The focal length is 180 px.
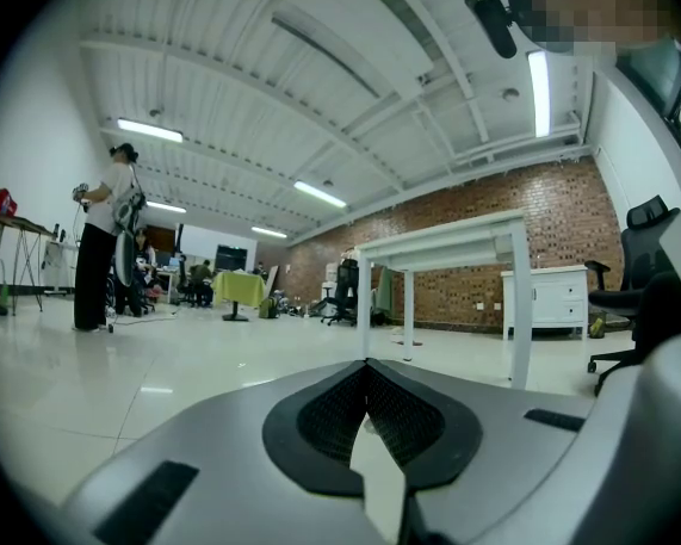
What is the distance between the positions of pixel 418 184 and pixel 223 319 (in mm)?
4256

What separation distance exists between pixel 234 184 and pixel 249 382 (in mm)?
4465

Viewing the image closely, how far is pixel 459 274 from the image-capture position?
2409mm

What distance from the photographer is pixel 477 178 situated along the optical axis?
2276mm

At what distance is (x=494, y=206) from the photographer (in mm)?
2065

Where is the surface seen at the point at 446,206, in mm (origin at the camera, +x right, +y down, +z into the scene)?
(1786, -1131, 2668)

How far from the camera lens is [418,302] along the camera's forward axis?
113.09 inches

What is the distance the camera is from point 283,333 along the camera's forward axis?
2.10 m

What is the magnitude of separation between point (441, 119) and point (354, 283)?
9.258 feet

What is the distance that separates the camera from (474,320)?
214.2 cm

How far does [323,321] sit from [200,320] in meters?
2.03

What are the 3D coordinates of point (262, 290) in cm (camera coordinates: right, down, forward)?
(-121.8, 27.9, 275.9)

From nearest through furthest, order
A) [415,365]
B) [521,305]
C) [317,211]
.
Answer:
[521,305] → [415,365] → [317,211]

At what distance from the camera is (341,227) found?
15.489 feet

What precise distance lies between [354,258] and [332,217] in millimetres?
2296

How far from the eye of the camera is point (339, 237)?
15.426 feet

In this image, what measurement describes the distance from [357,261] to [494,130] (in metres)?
3.05

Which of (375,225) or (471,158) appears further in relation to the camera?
(375,225)

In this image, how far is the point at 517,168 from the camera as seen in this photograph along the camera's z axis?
1780 mm

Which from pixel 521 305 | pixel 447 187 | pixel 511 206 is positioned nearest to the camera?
pixel 521 305

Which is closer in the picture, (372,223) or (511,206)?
(511,206)

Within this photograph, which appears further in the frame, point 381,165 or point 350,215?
point 350,215

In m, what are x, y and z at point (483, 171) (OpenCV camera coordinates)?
(2.227, -1.634, 2.126)
